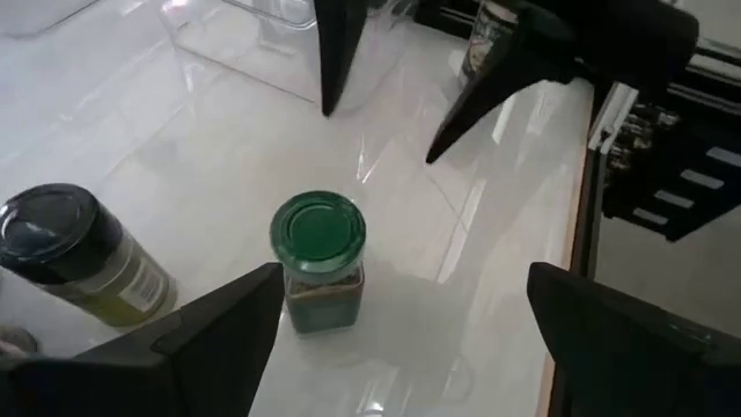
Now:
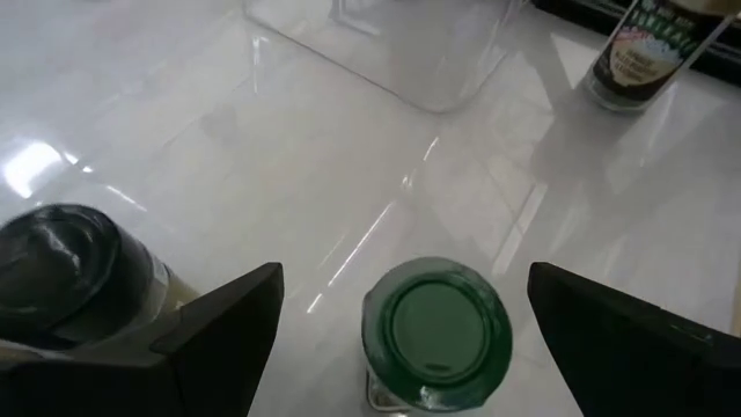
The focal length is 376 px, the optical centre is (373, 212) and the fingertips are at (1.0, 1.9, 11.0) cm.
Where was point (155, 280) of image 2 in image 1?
[123, 240]
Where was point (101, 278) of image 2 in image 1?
[82, 233]
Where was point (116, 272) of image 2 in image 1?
[96, 228]
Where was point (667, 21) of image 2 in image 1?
[497, 30]
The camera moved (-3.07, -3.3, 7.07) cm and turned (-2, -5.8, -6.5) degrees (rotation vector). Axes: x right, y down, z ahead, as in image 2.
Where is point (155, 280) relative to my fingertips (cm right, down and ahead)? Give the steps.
Same point in image 1: (123, 240)
Lens distortion: small
Without the rotation = (123, 240) rotated by (2, 5.8, 6.5) degrees = (174, 201)
Shift in y = 201 - 280 = -79 px
Pixels from centre = 201 - 212 = -11 px
Depth = (focal length * move down - pixels from centre * move ahead) / shift = (376 * (-3.3) - (-11) * 7.07) / (-79) = (-1240.8 - (-77.77)) / (-79) = -1163.03 / (-79) = 14.7 cm
Right of the camera = (x - centre x) * depth / focal length = (155 - 373) * 14.7 / 376 = -8.5 cm
Down from the camera = (y - centre y) * depth / focal length = (280 - 212) * 14.7 / 376 = 2.7 cm
From the fingertips = (right, down, depth) - fingertips = (-8.5, 2.7, 14.7) - (1.0, 1.9, 11.0) = (-9.5, 0.8, 3.7) cm
Would the fingertips close on that exact spot? no
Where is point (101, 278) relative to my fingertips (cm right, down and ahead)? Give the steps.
Same point in image 1: (82, 233)
Lens distortion: small
Without the rotation = (82, 233) rotated by (2, 5.8, 6.5) degrees = (139, 190)
Shift in y = 190 - 278 = -88 px
Pixels from centre = 190 - 212 = -22 px
Depth = (focal length * move down - pixels from centre * move ahead) / shift = (376 * (-3.3) - (-22) * 7.07) / (-88) = (-1240.8 - (-155.54)) / (-88) = -1085.26 / (-88) = 12.3 cm
Right of the camera = (x - centre x) * depth / focal length = (101 - 373) * 12.3 / 376 = -8.9 cm
Down from the camera = (y - centre y) * depth / focal length = (278 - 212) * 12.3 / 376 = 2.2 cm
From the fingertips = (right, down, depth) - fingertips = (-8.9, 2.2, 12.3) - (1.0, 1.9, 11.0) = (-9.9, 0.3, 1.3) cm
Would the fingertips close on that exact spot? no
